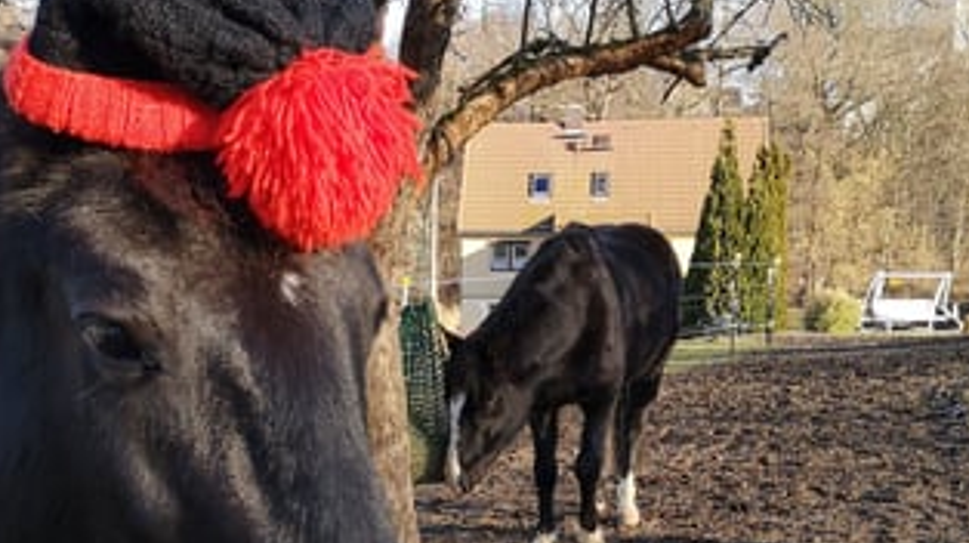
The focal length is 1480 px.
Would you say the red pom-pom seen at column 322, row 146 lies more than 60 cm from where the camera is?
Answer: yes
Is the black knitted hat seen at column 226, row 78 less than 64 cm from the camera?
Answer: no
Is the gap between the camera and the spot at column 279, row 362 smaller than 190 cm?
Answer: yes
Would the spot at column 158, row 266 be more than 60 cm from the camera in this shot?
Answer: yes
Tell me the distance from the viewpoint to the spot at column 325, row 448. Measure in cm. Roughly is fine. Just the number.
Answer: 117
